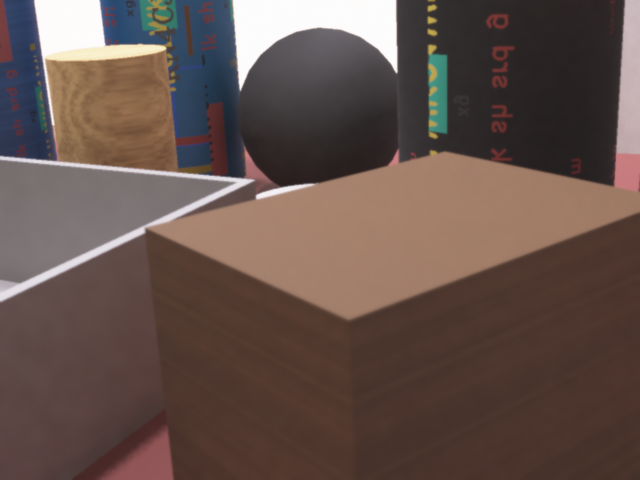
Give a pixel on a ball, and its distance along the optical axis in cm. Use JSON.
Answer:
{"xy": [319, 108], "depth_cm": 32.6}

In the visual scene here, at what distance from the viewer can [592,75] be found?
248 millimetres

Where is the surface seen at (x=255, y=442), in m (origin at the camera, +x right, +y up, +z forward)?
(-0.010, -0.032, 0.142)

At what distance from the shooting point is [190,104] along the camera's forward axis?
35.3 cm

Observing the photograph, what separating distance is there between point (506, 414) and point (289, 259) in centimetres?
4.1

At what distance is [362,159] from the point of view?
0.337 meters

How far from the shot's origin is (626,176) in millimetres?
374

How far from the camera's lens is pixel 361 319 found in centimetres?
11.6

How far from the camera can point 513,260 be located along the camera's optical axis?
0.436ft

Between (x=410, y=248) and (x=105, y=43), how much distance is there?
254mm

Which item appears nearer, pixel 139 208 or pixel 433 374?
pixel 433 374

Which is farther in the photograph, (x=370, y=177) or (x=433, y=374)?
(x=370, y=177)

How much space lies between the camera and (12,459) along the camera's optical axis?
166 millimetres

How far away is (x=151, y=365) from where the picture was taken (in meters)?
0.201

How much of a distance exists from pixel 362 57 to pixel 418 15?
82 millimetres

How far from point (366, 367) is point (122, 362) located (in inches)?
3.45

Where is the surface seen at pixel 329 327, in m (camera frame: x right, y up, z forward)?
(0.001, -0.011, 0.118)

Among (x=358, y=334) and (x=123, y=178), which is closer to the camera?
(x=358, y=334)
